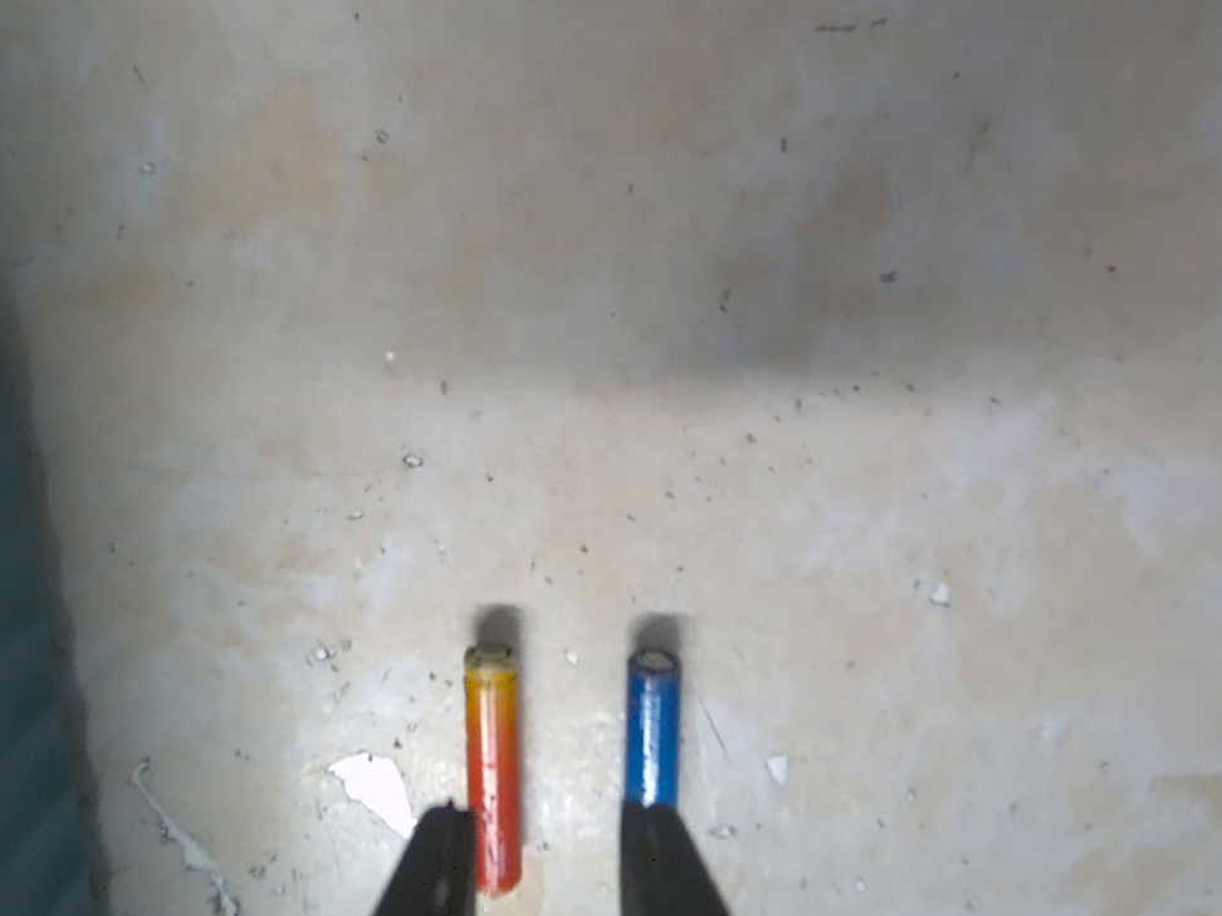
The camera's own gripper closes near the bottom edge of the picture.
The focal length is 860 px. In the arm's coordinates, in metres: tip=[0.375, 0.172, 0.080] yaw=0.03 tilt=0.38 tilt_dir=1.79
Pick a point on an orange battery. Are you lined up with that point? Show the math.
Orange battery: at (488, 662)
Going straight down, the gripper lands at: (536, 624)
Offset right in the image ≈ -0.008 m
Offset up in the image ≈ -0.003 m
Image right, in the arm's axes = (cos(yaw), sin(yaw)) = (cos(0.03), sin(0.03)) = (1.000, 0.030)
Image up, in the arm's axes = (-sin(yaw), cos(yaw)) = (-0.030, 1.000)
Move = offset right × image right + offset up × image up = -0.008 × (1.000, 0.030) + (-0.003) × (-0.030, 1.000) = (-0.008, -0.003) m
Target = tip + move = (0.375, 0.172) + (-0.008, -0.003) = (0.367, 0.169) m
Length of the move = √((-0.008)² + (-0.003)²) = 0.009 m
Lined up (within 0.02 m)? 0.009 < 0.02, so yes
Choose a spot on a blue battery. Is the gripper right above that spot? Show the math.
Blue battery: at (649, 667)
Going straight down, the gripper lands at: (536, 624)
Offset right in the image ≈ 0.021 m
Offset up in the image ≈ -0.004 m
Image right, in the arm's axes = (cos(yaw), sin(yaw)) = (cos(0.03), sin(0.03)) = (1.000, 0.030)
Image up, in the arm's axes = (-sin(yaw), cos(yaw)) = (-0.030, 1.000)
Move = offset right × image right + offset up × image up = 0.021 × (1.000, 0.030) + (-0.004) × (-0.030, 1.000) = (0.021, -0.003) m
Target = tip + move = (0.375, 0.172) + (0.021, -0.003) = (0.396, 0.169) m
Length of the move = √(0.021² + (-0.003)²) = 0.021 m
Lined up (within 0.02 m)? 0.021 ≥ 0.02, so no
